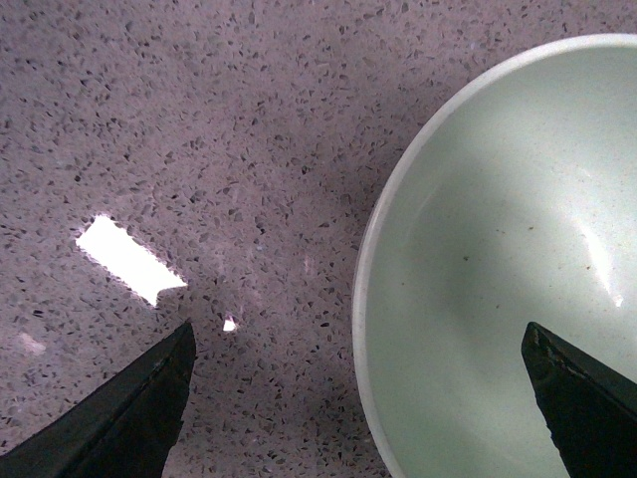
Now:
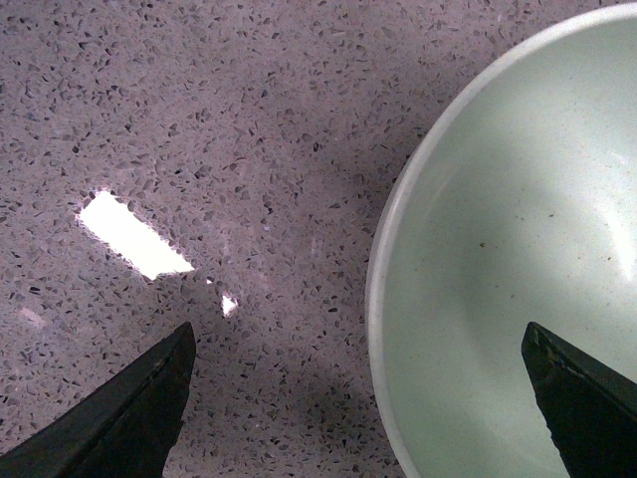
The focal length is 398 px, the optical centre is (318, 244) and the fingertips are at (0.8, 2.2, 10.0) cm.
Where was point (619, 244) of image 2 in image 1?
[596, 253]
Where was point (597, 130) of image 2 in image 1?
[567, 148]
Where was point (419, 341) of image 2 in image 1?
[408, 353]
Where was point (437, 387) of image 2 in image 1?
[425, 397]
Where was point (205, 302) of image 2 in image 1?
[202, 320]
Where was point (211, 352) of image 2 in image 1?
[208, 368]
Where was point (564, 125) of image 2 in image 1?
[536, 144]
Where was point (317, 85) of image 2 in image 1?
[303, 112]
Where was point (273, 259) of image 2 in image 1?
[266, 277]
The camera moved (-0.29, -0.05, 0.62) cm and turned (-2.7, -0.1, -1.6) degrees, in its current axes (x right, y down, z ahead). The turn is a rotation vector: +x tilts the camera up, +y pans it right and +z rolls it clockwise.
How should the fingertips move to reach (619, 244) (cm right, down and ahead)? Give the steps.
Same point in image 1: (596, 253)
Lens distortion: small
Corrected for the turn = (596, 253) rotated by (2.7, 0.1, 1.6) degrees = (597, 242)
Parallax in x = 597 - 619 = -22 px
Pixels from centre = 597 - 318 = 279 px
Depth = (focal length * move right - pixels from centre * move ahead) / parallax = (398 * (-0.29) - 279 * 0.62) / (-22) = (-115.42 - 172.98) / (-22) = -288.4 / (-22) = 13.1 cm
Right of the camera = (x - centre x) * depth / focal length = (619 - 318) * 13.1 / 398 = 9.9 cm
Down from the camera = (y - centre y) * depth / focal length = (244 - 244) * 13.1 / 398 = 0.0 cm
From the fingertips = (right, down, depth) - fingertips = (9.9, 0.0, 13.1) - (0.8, 2.2, 10.0) = (9.1, -2.2, 3.1) cm
Between the fingers? no
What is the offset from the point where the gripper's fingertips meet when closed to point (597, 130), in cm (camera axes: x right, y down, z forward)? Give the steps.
Same point in image 1: (567, 148)
Lens distortion: small
Corrected for the turn = (567, 148) rotated by (2.7, 0.1, 1.6) degrees = (574, 135)
Parallax in x = 574 - 597 = -23 px
Pixels from centre = 574 - 318 = 256 px
Depth = (focal length * move right - pixels from centre * move ahead) / parallax = (398 * (-0.29) - 256 * 0.62) / (-23) = (-115.42 - 158.72) / (-23) = -274.14 / (-23) = 11.9 cm
Right of the camera: about 8.5 cm
Down from the camera: about -3.4 cm
From the fingertips = (right, down, depth) - fingertips = (8.5, -3.4, 11.9) - (0.8, 2.2, 10.0) = (7.7, -5.6, 1.9) cm
Between the fingers? no
